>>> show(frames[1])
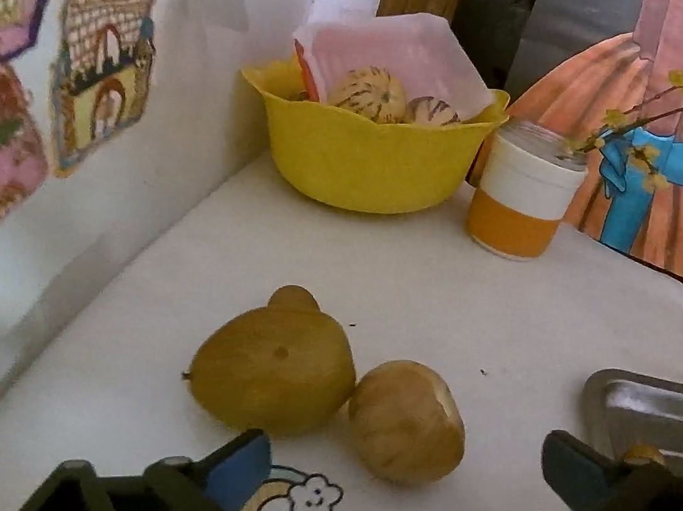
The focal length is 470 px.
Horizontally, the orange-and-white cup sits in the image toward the right.
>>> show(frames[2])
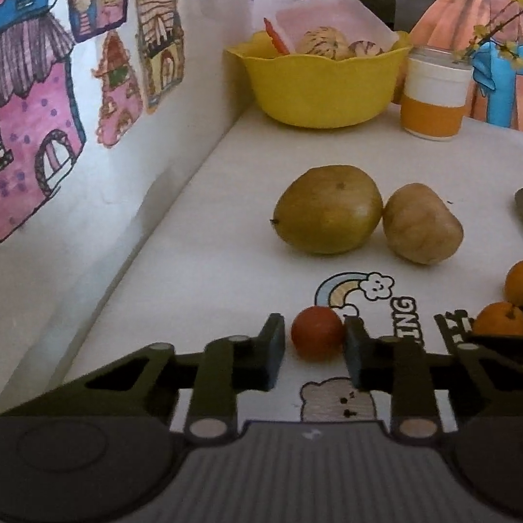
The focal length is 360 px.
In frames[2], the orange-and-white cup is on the right.
